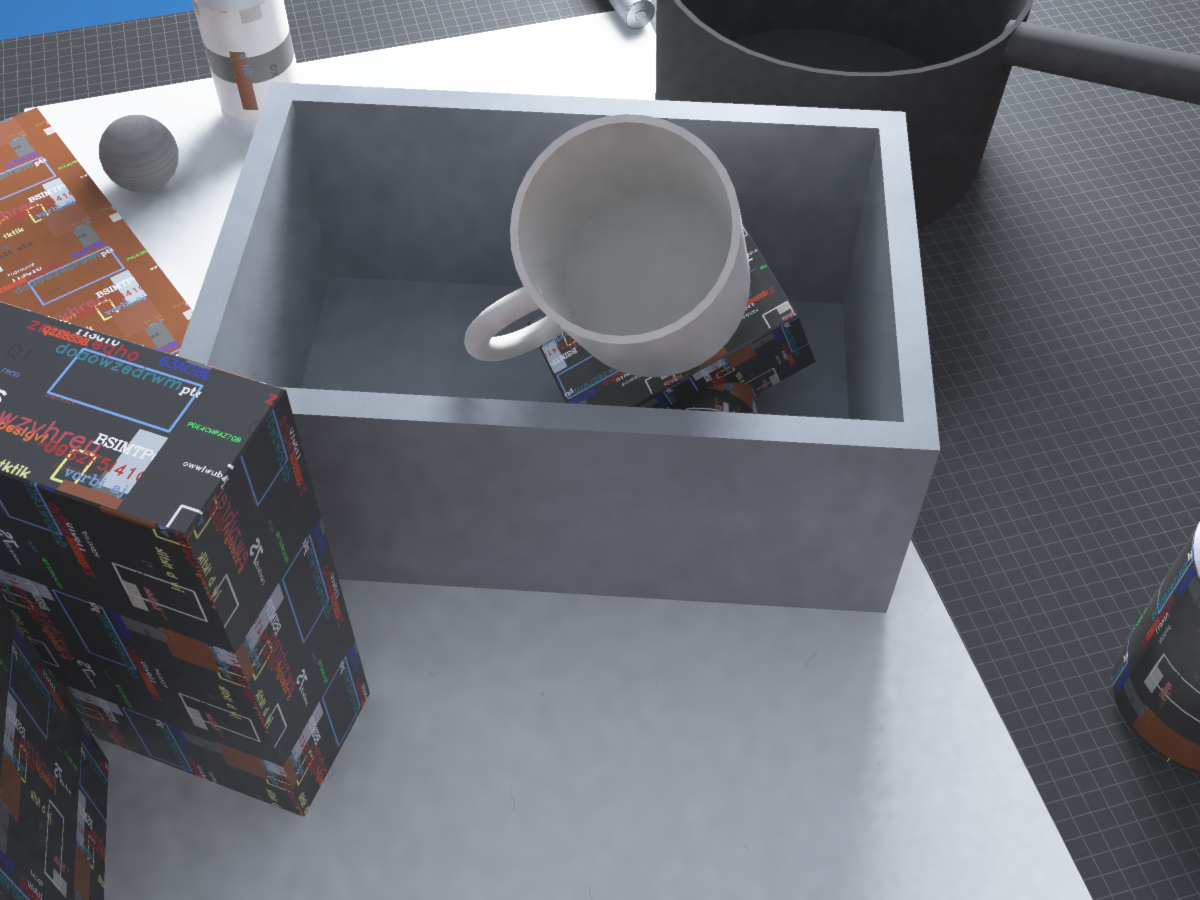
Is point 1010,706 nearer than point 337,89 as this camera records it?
Yes

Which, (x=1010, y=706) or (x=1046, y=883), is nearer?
(x=1046, y=883)

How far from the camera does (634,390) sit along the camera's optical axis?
61.0 centimetres

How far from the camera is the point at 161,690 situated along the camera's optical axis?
1.644 ft

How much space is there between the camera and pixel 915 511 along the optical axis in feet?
1.811

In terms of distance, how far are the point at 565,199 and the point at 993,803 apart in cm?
30.3

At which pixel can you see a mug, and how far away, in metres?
(624, 250), 0.608 metres

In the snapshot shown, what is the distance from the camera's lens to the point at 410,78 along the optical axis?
0.846 metres

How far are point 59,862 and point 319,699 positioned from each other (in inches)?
4.21

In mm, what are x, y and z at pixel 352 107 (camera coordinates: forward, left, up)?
(646, 117, 161)

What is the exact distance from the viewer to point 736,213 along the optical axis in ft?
1.631

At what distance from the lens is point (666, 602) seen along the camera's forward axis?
618mm

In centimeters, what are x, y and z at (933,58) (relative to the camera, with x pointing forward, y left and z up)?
(84.3, -20.5, 24.1)

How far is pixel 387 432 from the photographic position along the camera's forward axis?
0.535m

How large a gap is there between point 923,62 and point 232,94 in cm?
41.8

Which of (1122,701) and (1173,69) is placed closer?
(1122,701)

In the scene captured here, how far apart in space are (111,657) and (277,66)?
0.407 m

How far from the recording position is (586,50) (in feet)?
2.833
